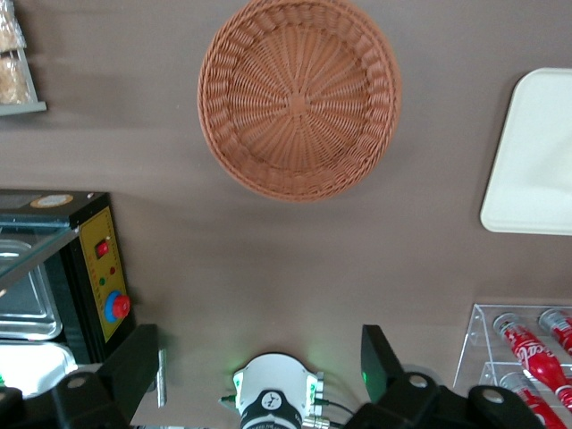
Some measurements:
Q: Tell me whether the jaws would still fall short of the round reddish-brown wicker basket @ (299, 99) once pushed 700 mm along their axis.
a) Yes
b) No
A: b
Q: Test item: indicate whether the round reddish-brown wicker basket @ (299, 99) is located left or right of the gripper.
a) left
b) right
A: b
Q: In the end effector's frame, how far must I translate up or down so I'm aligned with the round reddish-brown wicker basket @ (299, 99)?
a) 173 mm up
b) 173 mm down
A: a
